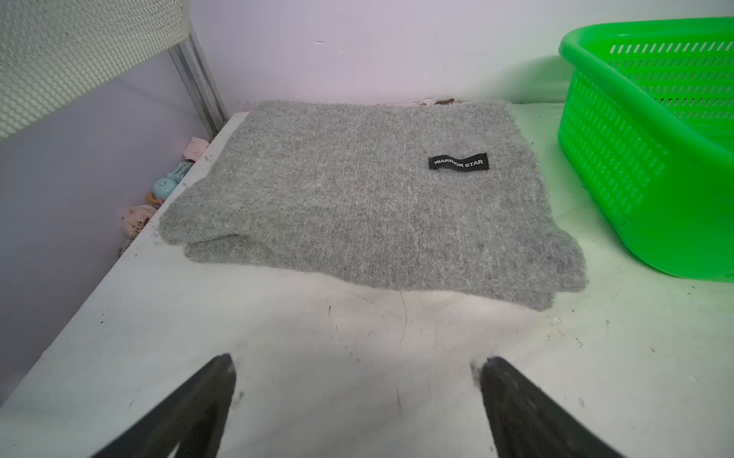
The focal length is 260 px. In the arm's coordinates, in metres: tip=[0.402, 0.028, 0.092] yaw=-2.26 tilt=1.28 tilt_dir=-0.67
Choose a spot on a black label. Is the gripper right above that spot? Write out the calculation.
Black label: at (475, 163)
Spot straight below the gripper: (371, 419)
Offset right in the image: about 0.095 m
Offset up in the image: about 0.157 m
Image right, in the arm's axes = (cos(yaw), sin(yaw)) = (cos(-2.26), sin(-2.26)) = (-0.636, -0.772)
Image up, in the arm's axes = (-sin(yaw), cos(yaw)) = (0.772, -0.636)
Move = offset right * image right + offset up * image up = 0.095 * (-0.636, -0.772) + 0.157 * (0.772, -0.636) = (0.061, -0.173) m
Goal = tip + move = (0.402, 0.028) + (0.061, -0.173) = (0.463, -0.145) m
Length of the move = sqrt(0.061^2 + (-0.173)^2) = 0.183 m
Lined up (within 0.02 m)? 0.183 >= 0.02, so no
